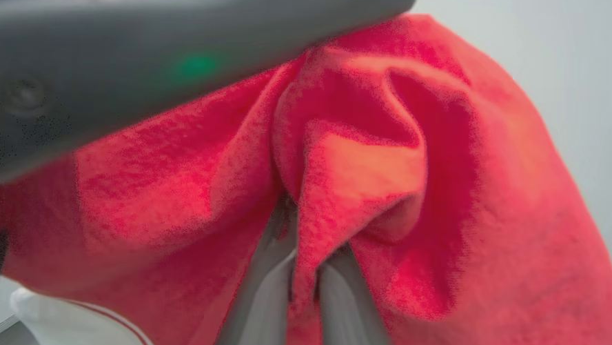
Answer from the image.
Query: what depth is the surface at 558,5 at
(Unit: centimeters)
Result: 42.2 cm
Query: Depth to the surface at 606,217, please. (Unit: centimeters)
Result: 49.5 cm
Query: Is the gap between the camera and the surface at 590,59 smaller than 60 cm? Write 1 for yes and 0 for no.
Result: 1
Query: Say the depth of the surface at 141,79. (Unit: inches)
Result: 2.3 in
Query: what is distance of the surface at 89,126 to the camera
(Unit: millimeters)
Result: 59 mm
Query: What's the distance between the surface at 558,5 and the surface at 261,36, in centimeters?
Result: 51.3 cm
